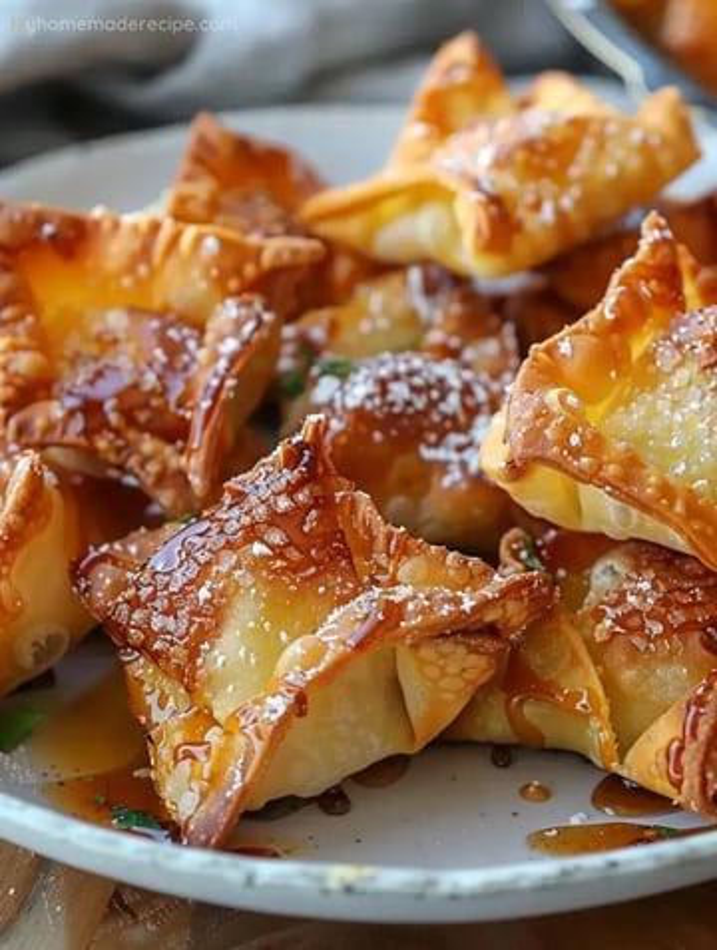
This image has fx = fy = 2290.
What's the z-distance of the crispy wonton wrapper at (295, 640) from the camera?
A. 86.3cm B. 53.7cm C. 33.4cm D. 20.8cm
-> C
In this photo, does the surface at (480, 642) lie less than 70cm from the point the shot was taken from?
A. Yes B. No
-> A
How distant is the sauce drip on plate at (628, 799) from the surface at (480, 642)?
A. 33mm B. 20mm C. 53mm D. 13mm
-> A
